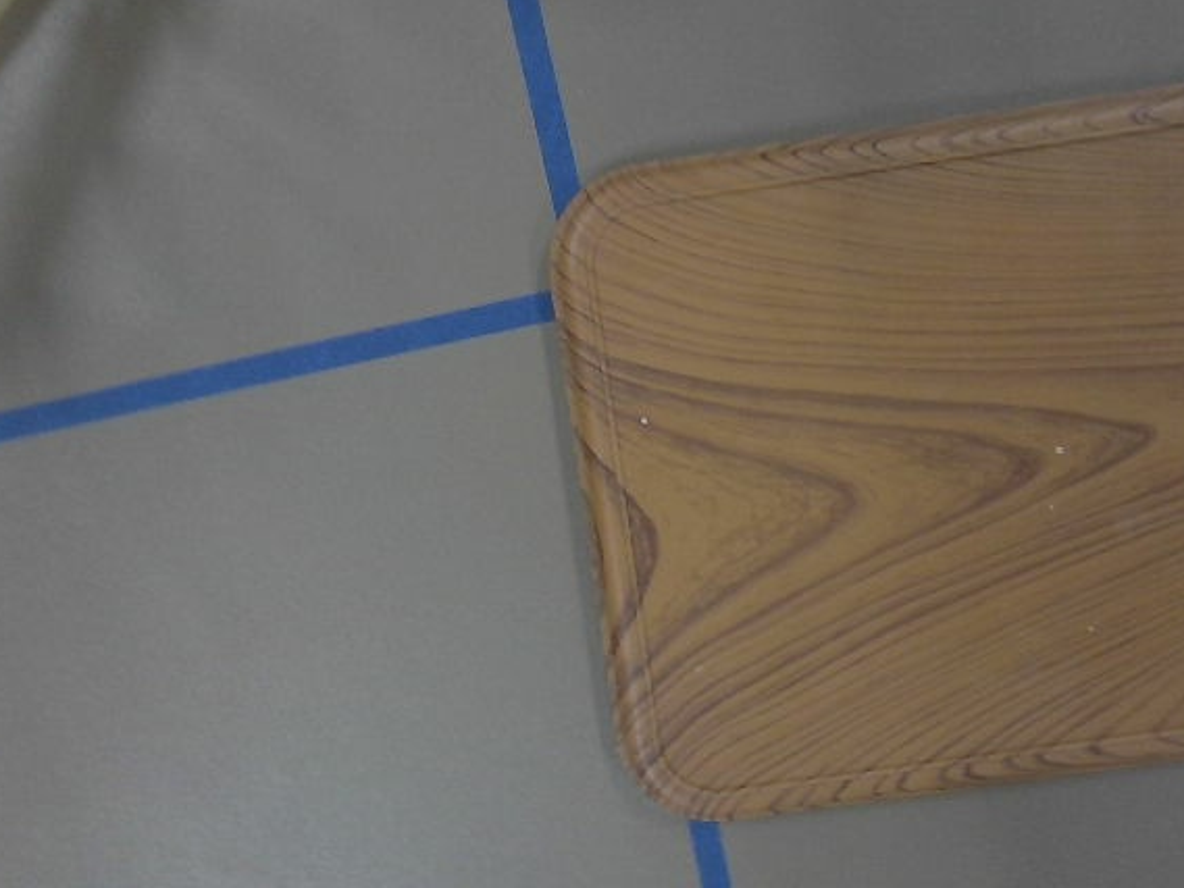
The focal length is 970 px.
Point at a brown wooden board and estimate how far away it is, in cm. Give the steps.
Pixel: (939, 398)
Edges: (920, 129), (1013, 779)
Size in the image = √((1013 − 920)² + (779 − 129)²) = 657 px
Real size ≈ 21.1 cm
Depth = focal length × real size ÷ size in the image = 970 × 21.1 ÷ 657 = 31.2 cm
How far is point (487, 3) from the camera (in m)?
0.313
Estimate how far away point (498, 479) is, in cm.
31.9
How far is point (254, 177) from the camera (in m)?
0.316
